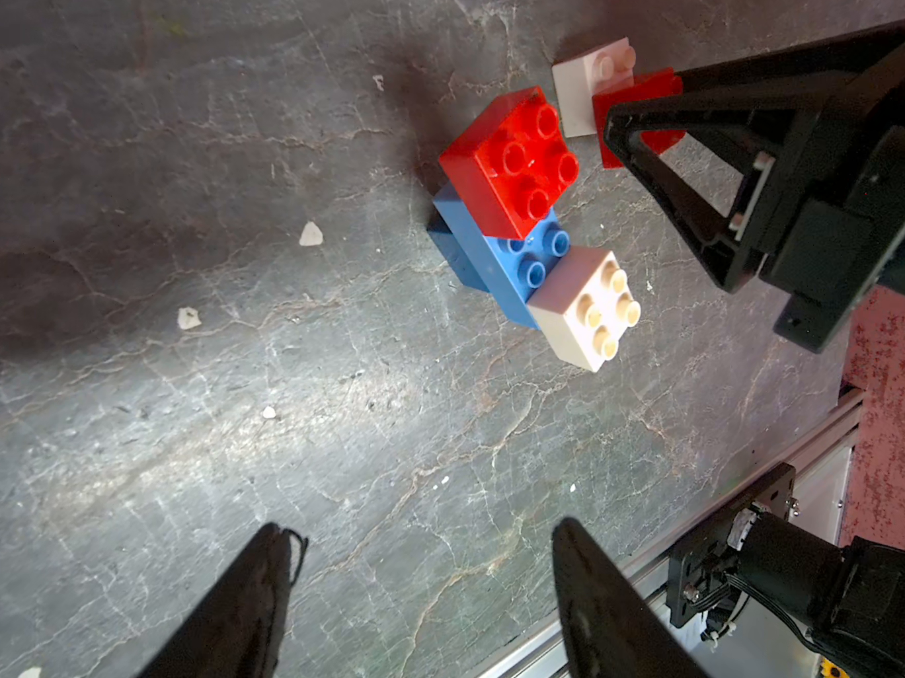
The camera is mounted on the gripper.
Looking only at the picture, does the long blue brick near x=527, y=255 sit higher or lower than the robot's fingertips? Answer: Higher.
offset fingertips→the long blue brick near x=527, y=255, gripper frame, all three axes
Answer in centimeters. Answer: 4.0 centimeters to the right; 2.4 centimeters up; 9.4 centimeters forward.
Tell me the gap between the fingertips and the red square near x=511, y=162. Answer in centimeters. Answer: 9.7 centimeters.
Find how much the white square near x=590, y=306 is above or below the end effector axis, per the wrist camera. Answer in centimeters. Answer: 1.4 centimeters up.
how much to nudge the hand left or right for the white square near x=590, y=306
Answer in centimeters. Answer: 5.9 centimeters to the right.
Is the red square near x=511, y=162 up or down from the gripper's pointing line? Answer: Up.
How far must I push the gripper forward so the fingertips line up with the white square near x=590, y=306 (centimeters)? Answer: 7.5 centimeters.
